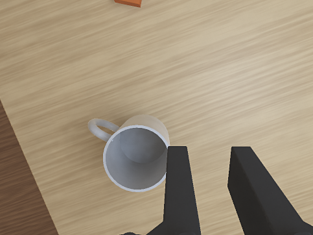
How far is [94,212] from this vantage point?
0.450 meters

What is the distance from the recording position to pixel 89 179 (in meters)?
0.444

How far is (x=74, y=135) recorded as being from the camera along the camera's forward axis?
43.6 centimetres

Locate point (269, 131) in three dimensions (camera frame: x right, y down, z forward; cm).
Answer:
(17.4, 2.3, 43.0)

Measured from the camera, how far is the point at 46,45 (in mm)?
421

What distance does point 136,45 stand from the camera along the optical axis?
41.9 cm

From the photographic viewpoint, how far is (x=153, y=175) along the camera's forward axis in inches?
14.29

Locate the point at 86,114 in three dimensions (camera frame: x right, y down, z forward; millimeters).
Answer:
(-107, -5, 432)

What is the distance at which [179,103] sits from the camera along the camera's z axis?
0.427 meters

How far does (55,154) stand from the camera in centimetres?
44.0

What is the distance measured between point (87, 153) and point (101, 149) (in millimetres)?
23

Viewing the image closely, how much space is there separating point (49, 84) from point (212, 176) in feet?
0.943

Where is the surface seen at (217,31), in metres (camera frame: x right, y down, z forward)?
(0.090, -0.125, 0.414)

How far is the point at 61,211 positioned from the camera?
1.480 feet

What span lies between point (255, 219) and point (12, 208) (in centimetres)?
142.3

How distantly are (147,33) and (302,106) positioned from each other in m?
0.259
